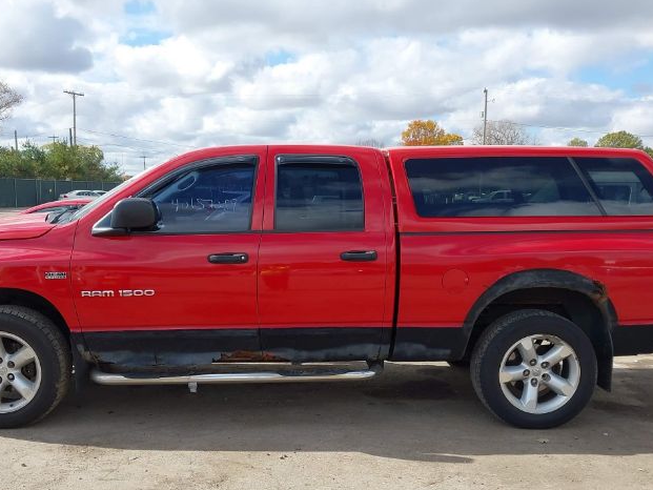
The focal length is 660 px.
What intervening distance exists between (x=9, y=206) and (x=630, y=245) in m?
51.8

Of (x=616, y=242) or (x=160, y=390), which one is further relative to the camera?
(x=160, y=390)

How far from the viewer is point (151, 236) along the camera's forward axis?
4.41m

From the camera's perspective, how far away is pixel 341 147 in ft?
15.6

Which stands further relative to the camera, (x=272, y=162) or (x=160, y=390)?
(x=160, y=390)

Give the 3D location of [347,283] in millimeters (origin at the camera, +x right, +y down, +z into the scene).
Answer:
(139, 259, 4454)

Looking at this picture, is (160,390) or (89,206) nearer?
(89,206)

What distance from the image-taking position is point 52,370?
4.38 metres

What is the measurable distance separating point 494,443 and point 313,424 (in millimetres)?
1252

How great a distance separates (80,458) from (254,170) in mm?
2190

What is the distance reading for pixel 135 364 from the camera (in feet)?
14.7

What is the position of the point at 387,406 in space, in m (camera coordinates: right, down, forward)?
(0.47, 1.26, 5.14)

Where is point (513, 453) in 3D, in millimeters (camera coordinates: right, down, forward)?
(1199, 1340, 4250)

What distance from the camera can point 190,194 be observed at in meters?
4.54

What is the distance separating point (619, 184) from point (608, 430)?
1.74 metres

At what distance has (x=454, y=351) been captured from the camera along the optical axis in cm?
467

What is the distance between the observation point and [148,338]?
4.45 metres

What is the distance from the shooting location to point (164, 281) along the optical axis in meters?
4.37

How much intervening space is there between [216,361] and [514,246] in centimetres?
219

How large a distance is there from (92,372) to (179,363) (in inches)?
23.9

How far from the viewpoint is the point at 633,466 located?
162 inches
